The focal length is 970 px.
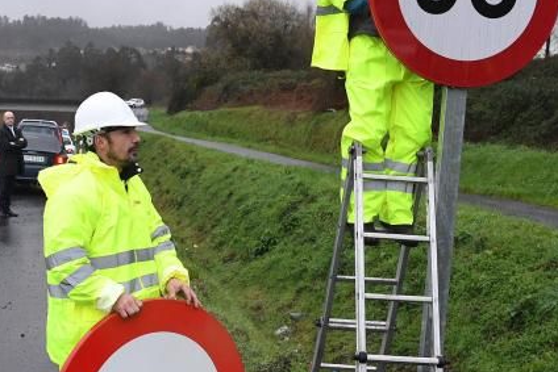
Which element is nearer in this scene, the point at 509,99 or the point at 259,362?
the point at 259,362

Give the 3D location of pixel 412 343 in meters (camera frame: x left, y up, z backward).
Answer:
(-0.98, -1.17, -7.36)

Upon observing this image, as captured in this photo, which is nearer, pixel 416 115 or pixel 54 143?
pixel 416 115

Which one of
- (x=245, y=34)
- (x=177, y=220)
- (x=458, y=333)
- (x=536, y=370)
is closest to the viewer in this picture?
(x=536, y=370)

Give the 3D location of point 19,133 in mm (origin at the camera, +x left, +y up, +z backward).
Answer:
(4978, 1012, -18265)

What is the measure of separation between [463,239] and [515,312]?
2084 mm

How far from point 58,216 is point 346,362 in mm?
3848

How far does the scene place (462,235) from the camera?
8.85 meters

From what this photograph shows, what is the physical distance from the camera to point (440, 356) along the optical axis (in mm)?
3842

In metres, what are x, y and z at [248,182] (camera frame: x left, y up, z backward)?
(0.56, 0.07, -17.20)

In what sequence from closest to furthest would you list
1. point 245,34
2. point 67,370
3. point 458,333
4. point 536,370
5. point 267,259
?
point 67,370 < point 536,370 < point 458,333 < point 267,259 < point 245,34

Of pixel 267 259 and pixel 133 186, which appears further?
pixel 267 259

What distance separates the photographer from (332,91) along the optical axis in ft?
131

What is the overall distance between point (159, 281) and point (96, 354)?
67cm

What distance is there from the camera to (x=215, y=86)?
7184cm

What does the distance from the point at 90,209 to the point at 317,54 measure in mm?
1326

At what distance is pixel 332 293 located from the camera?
185 inches

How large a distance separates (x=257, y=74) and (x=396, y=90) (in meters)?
62.2

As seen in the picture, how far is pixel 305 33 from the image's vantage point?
7539 centimetres

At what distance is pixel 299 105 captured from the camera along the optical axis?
46733 millimetres

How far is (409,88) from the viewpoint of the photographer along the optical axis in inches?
179

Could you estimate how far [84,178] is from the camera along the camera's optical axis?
168 inches

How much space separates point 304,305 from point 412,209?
17.4ft
